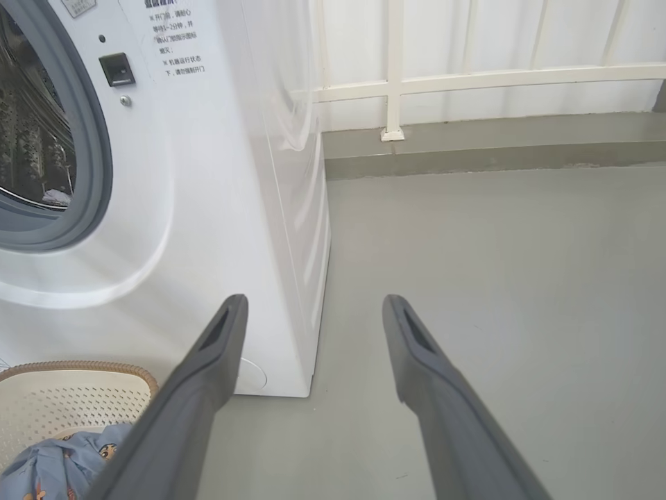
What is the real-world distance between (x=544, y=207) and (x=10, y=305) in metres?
0.978

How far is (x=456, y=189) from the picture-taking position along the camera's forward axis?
34.69 inches

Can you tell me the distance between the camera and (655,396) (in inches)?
17.62

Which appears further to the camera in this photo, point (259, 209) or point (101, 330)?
point (101, 330)

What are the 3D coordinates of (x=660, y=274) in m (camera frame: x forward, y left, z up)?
(0.606, -0.560, -0.042)

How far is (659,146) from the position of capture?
885mm

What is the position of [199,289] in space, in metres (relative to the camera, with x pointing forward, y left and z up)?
(0.342, 0.138, -0.041)

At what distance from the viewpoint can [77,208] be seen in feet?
1.008

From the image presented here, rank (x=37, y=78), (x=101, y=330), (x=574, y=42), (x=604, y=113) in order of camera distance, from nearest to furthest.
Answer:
(x=101, y=330), (x=37, y=78), (x=574, y=42), (x=604, y=113)

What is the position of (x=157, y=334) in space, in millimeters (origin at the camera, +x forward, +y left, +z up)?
(397, 213, -103)

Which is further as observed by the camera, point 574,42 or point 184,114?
point 574,42

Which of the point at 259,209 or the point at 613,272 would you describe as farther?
the point at 613,272

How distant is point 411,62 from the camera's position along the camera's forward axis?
3.000 feet

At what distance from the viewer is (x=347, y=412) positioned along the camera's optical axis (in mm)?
466

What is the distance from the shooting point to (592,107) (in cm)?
103.3

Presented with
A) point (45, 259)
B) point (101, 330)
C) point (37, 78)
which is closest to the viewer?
point (45, 259)

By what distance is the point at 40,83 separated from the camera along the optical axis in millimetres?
556

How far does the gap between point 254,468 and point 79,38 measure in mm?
477

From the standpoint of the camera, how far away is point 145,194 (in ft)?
0.970

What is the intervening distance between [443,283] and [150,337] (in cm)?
48.7

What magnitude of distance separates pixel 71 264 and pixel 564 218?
34.75 inches

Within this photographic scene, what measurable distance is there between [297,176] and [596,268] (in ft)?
1.874

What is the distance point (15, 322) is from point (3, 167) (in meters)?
0.253
